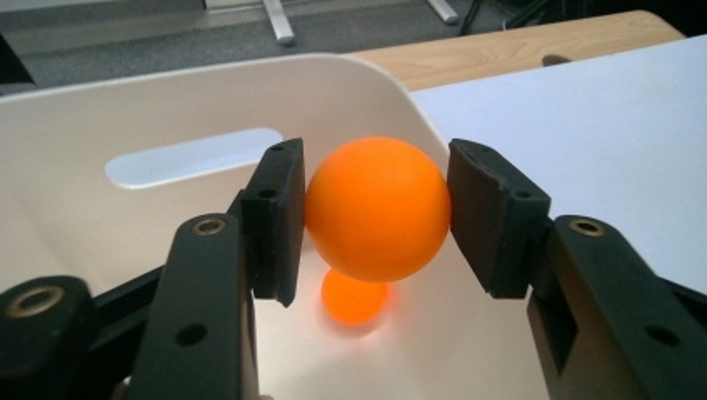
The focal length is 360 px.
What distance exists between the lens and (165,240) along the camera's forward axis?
0.214 metres

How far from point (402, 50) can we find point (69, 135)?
15.32 inches

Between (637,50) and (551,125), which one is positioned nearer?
(551,125)

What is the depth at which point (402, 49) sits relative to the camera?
0.453 m

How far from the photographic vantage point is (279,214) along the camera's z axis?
80 mm

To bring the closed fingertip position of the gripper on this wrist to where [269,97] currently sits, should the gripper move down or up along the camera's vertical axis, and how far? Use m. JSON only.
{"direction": "up", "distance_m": 0.042}

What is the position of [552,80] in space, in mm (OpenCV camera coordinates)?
(230, -138, 416)

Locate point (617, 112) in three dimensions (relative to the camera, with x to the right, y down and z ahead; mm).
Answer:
(293, -97, 397)

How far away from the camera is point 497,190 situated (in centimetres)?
8.4

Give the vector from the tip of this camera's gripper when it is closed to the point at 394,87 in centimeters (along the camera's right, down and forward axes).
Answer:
(1.2, -4.2, 4.2)

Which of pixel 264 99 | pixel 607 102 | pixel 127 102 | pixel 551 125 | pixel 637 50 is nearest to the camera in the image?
pixel 127 102

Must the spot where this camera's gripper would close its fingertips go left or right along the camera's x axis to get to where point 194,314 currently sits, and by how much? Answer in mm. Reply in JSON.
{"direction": "left", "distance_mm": 29}

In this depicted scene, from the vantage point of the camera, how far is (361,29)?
5.345 ft

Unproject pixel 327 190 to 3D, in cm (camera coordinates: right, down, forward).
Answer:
(-0.7, -0.3, 10.1)

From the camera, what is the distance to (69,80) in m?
1.262

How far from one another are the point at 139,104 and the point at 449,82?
360 mm

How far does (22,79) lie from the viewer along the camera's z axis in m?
0.973

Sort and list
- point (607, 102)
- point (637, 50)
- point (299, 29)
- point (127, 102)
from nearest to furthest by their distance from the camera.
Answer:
point (127, 102), point (607, 102), point (637, 50), point (299, 29)

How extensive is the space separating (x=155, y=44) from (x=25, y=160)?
1543 mm

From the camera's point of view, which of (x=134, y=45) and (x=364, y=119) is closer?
(x=364, y=119)

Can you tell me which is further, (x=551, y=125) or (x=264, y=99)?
(x=551, y=125)

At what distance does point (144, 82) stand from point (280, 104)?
0.184 ft

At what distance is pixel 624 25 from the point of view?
21.71 inches

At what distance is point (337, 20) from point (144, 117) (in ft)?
5.538

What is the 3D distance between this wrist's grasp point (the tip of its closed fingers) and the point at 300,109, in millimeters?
83

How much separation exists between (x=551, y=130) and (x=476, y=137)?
0.282 feet

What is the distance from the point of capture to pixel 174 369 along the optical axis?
0.153ft
